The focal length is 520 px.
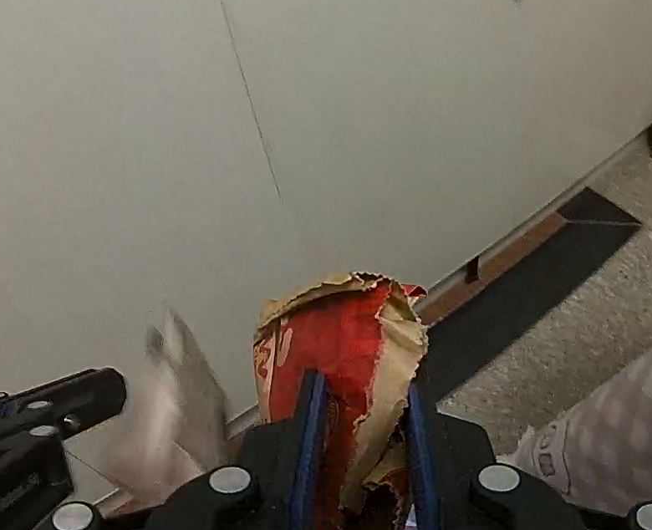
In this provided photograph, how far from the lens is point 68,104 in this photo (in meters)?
0.35

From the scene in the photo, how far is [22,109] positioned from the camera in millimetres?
327

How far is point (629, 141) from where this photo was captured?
3.130 ft

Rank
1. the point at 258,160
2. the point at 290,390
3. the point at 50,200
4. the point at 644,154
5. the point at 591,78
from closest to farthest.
the point at 290,390 < the point at 50,200 < the point at 258,160 < the point at 591,78 < the point at 644,154

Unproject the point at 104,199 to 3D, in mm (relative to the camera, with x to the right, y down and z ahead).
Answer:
(-192, -55, 416)

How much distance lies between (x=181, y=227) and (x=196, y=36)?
18.4cm

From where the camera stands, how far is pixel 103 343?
50.3 centimetres

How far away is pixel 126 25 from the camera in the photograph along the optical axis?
33.7cm

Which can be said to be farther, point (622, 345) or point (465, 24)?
point (622, 345)

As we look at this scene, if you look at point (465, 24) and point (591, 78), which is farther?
point (591, 78)

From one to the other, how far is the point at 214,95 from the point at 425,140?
0.28 metres

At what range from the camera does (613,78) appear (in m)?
0.76

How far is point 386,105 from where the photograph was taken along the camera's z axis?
1.747ft

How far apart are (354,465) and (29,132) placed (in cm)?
36.5

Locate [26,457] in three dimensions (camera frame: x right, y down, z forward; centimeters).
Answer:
(-6.5, 4.2, 9.3)

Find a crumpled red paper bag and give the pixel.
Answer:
(354, 356)

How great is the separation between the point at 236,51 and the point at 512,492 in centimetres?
40.8

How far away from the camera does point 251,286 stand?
58.2 centimetres
